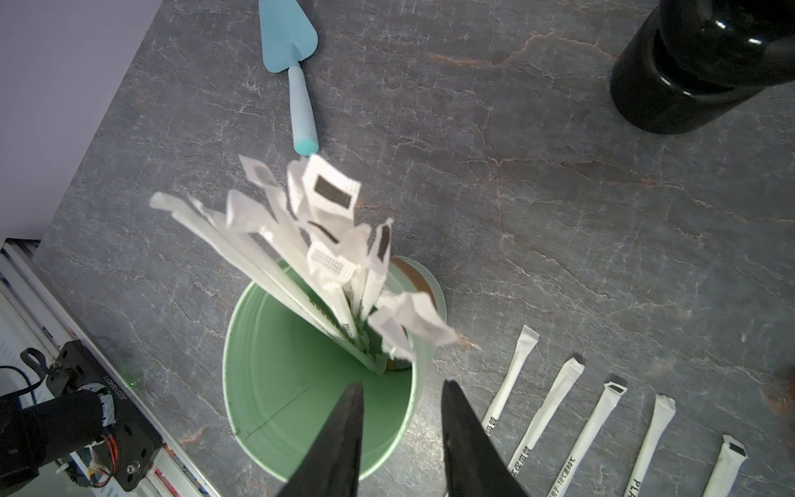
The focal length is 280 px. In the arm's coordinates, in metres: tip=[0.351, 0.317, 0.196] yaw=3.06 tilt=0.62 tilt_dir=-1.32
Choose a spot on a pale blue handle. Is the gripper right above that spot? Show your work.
Pale blue handle: at (304, 133)
Spot straight below the gripper: (413, 376)
Gap right in the image ≈ -0.139 m
Gap up in the image ≈ 0.175 m
Image right, in the arm's axes = (cos(yaw), sin(yaw)) = (cos(3.06), sin(3.06)) = (-0.997, 0.082)
Image up, in the arm's axes = (-sin(yaw), cos(yaw)) = (-0.082, -0.997)
Move = gap right × image right + gap up × image up = -0.139 × (-0.997, 0.082) + 0.175 × (-0.082, -0.997) = (0.124, -0.186) m
Goal = tip + move = (0.351, 0.317) + (0.124, -0.186) = (0.475, 0.131) m
Length of the move = √(0.124² + (-0.186)²) = 0.224 m
Lined up (within 0.02 m)? 0.224 ≥ 0.02, so no
